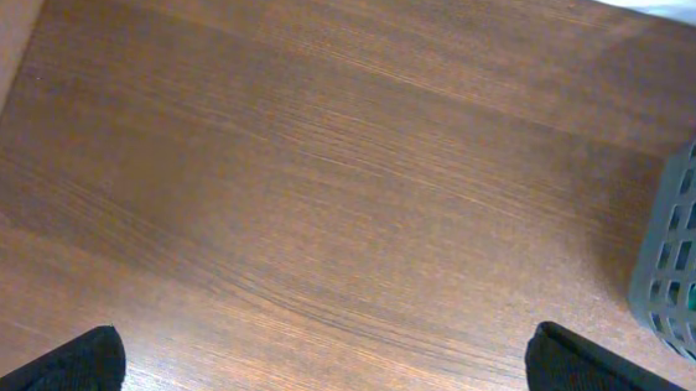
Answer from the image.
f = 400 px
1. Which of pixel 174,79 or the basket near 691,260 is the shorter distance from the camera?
The basket near 691,260.
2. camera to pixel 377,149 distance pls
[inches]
17 inches.
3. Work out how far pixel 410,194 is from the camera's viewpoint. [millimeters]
423 millimeters.
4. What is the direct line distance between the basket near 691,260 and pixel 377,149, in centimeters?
28 centimeters.
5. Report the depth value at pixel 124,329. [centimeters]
41 centimeters.
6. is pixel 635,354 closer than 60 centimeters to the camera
Yes.
